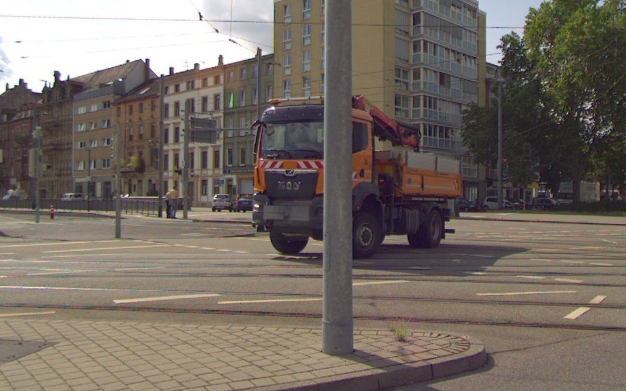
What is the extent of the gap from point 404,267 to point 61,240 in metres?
10.4

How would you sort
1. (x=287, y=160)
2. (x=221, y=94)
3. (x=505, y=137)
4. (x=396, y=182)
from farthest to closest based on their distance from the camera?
(x=221, y=94)
(x=505, y=137)
(x=396, y=182)
(x=287, y=160)

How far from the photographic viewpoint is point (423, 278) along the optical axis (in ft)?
32.0

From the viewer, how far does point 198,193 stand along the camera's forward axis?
78989 millimetres

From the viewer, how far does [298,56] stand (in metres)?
66.3

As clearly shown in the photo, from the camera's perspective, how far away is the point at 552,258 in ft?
42.4

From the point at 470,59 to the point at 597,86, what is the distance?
2068cm

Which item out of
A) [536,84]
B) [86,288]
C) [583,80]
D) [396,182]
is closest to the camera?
[86,288]

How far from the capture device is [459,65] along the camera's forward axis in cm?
6658

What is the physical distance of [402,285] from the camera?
9.12m

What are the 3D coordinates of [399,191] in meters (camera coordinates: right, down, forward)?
(2.22, -0.11, 15.61)

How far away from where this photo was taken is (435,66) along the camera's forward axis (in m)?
63.2

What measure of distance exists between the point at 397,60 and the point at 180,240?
47076 mm

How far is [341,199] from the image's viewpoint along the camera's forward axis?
196 inches

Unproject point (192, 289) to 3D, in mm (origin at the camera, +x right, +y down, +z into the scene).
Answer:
(-1681, 1271, 8655)

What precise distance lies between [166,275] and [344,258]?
5759 mm

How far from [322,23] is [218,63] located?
238 feet

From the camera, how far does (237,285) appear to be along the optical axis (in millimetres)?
9232

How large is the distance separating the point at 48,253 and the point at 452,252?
913 centimetres

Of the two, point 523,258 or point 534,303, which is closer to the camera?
point 534,303

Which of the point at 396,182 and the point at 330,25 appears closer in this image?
the point at 330,25

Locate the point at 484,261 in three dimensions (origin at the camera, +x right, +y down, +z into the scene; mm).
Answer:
(3463, 1276, 12289)

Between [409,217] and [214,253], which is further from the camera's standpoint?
[409,217]
